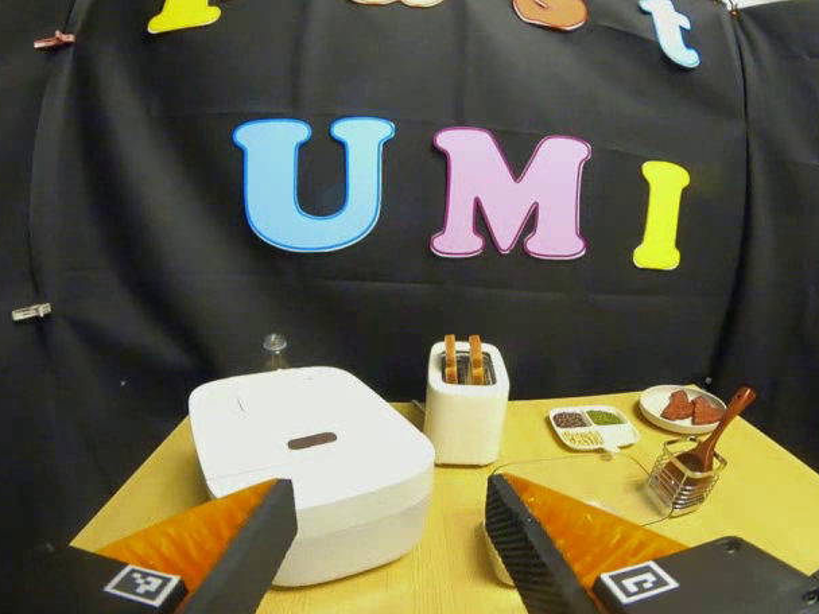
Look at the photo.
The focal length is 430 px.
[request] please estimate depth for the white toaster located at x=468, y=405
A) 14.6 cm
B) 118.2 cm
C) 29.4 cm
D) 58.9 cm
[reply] D
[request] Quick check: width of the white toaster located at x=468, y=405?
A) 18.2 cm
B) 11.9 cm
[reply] B
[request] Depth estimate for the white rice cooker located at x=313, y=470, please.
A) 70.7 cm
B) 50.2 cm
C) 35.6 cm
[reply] C
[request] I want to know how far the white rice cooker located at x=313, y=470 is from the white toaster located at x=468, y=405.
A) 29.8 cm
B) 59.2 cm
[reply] A
